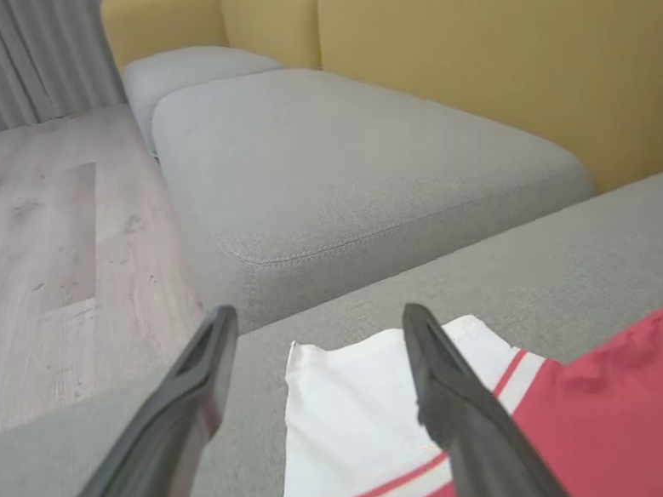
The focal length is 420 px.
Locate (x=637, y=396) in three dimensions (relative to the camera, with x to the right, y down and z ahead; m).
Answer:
(0.155, 0.075, 0.206)

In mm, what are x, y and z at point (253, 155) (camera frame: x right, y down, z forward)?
(-123, -145, 657)

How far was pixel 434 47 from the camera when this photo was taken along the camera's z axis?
3.068ft

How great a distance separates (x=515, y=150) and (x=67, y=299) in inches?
40.81

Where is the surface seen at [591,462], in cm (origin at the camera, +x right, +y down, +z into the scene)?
(11.6, 9.5, 17.8)

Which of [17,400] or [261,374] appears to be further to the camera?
[17,400]

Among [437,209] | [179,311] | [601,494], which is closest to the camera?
[601,494]

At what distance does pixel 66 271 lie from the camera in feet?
3.641

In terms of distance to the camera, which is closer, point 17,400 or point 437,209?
point 437,209

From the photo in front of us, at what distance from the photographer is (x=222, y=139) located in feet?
2.467

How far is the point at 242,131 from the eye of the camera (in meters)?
0.771

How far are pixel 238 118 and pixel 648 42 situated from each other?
665 millimetres

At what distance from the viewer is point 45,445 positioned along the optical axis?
0.238 metres

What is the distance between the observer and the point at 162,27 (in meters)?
2.280

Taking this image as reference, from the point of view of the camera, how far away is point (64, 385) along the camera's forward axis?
0.755 m

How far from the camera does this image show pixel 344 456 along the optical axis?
19.7cm

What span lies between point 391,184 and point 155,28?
2.299m

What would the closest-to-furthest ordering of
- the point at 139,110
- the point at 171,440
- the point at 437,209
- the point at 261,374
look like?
the point at 171,440 < the point at 261,374 < the point at 437,209 < the point at 139,110

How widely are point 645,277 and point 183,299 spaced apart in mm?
885

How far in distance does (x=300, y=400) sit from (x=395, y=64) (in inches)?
40.30

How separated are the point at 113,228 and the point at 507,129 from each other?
1.170 metres

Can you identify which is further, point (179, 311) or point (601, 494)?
point (179, 311)

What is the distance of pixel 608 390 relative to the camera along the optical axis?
210 millimetres
